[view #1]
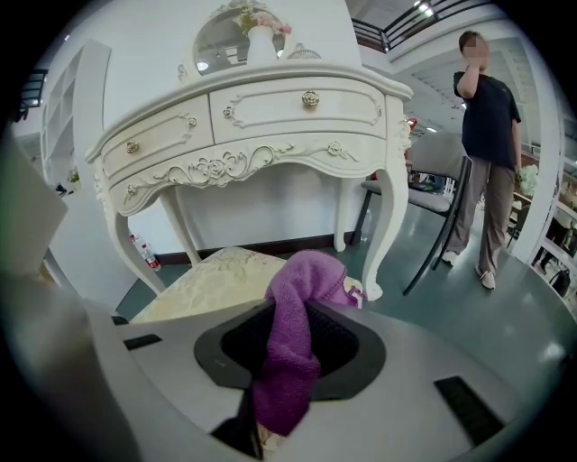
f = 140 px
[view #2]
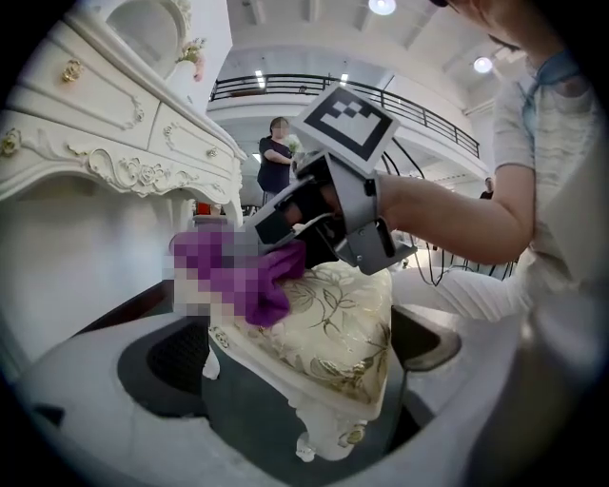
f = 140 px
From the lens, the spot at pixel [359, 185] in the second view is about 105 millimeters away.
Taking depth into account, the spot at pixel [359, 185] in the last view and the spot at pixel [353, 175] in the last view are 9 millimeters apart.
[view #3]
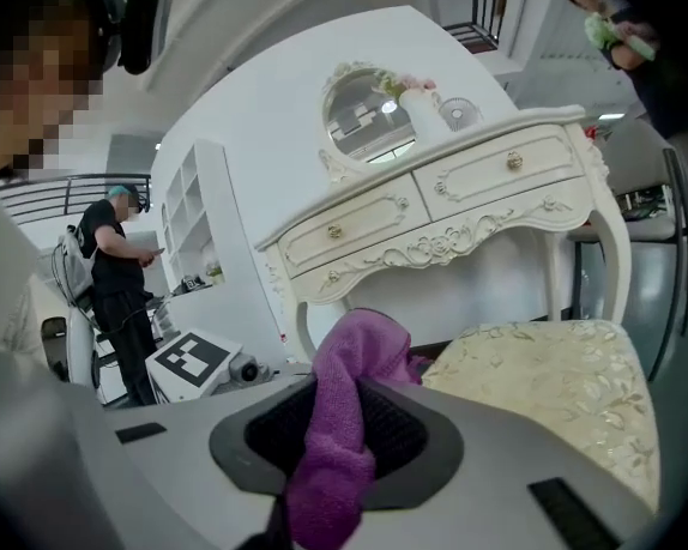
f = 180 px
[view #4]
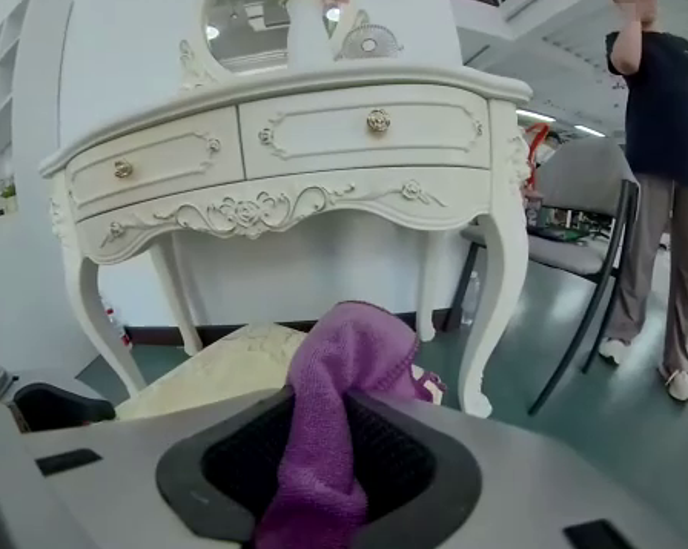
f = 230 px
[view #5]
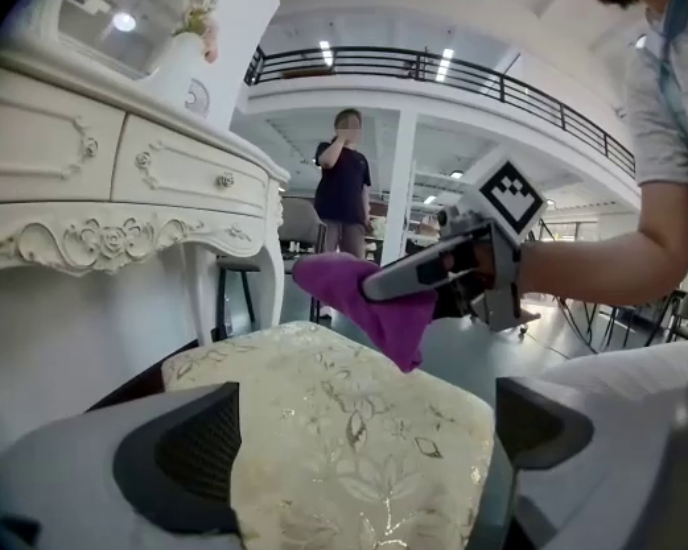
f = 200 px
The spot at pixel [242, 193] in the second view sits 1140 millimeters from the camera.
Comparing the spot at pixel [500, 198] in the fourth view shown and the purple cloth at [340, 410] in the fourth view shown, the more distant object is the spot at pixel [500, 198] in the fourth view shown.
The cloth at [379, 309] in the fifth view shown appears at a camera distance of 176 millimeters.
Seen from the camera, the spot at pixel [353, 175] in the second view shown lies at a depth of 105 millimeters.
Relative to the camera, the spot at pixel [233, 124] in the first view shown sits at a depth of 222 millimeters.
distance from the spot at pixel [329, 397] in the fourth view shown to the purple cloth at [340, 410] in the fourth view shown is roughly 8 millimeters
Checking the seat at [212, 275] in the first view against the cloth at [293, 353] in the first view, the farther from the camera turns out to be the seat.
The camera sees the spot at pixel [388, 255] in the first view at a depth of 745 millimeters.
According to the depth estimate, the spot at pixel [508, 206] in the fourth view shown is 356 millimeters from the camera.
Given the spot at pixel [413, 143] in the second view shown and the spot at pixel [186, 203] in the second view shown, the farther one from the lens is the spot at pixel [413, 143] in the second view shown.
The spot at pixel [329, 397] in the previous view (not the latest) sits 98 millimeters from the camera.
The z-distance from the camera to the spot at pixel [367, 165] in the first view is 265 millimeters.
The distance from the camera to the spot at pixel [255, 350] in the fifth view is 238 millimeters.
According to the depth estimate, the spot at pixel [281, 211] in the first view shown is 763 millimeters from the camera.
